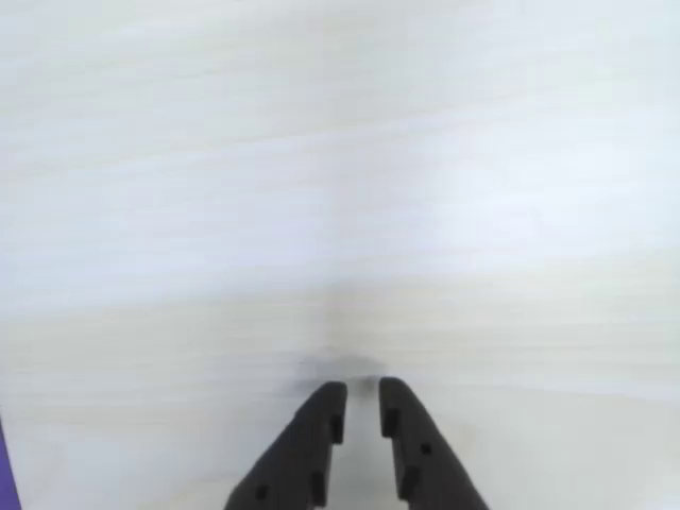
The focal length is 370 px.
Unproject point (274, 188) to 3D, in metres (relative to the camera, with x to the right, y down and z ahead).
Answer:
(-0.012, -0.031, 0.125)

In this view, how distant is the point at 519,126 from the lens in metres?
0.115

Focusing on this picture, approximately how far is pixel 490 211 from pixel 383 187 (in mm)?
34

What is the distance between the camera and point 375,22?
4.71 inches

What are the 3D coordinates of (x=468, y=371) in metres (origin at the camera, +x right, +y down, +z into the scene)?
(0.051, 0.030, 0.119)

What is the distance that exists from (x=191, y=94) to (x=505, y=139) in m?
0.105

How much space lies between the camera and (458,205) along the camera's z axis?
0.388ft

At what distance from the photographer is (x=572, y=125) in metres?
0.113

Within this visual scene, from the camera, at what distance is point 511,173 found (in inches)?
4.56

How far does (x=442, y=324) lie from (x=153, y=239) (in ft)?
0.340

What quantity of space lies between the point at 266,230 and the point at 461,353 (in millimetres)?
76

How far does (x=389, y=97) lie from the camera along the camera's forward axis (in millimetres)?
120

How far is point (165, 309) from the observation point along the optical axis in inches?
5.18

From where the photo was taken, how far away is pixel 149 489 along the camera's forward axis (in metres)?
0.135

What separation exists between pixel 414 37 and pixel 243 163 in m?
0.068

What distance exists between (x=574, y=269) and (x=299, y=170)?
0.302 ft

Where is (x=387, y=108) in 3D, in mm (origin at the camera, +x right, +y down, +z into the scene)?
(25, -55, 120)

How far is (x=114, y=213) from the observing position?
13.3 cm
